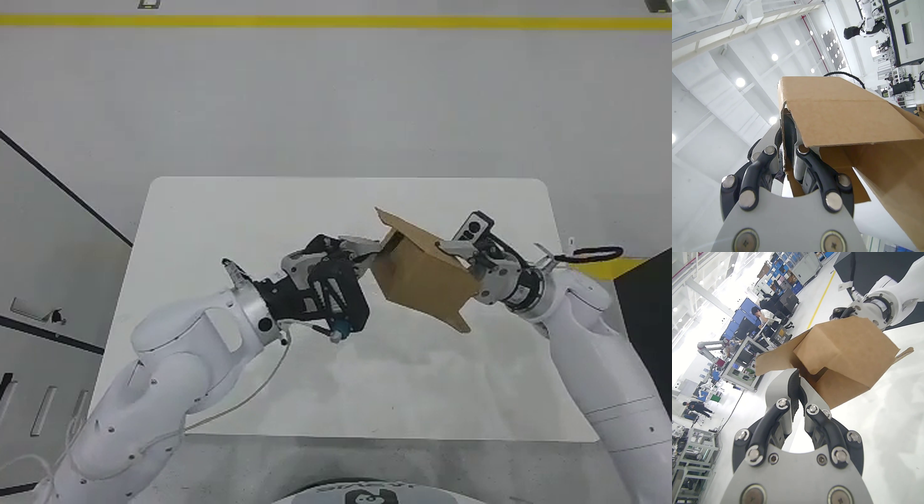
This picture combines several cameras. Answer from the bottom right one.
(1) Verify: the spot at (725, 301) has smaller depth from the camera than the spot at (724, 473). Yes or no?
Solution: No.
(2) Depth ordering question: the spot at (766, 281) in front of the spot at (695, 321) relative to the camera? Yes or no?
Solution: Yes.
(3) Can you tell if the spot at (709, 456) is more than 5 metres away from the camera? Yes or no?
Solution: No.
(4) Find the distance between the spot at (818, 320) and the camera.
Solution: The depth is 2.51 metres.
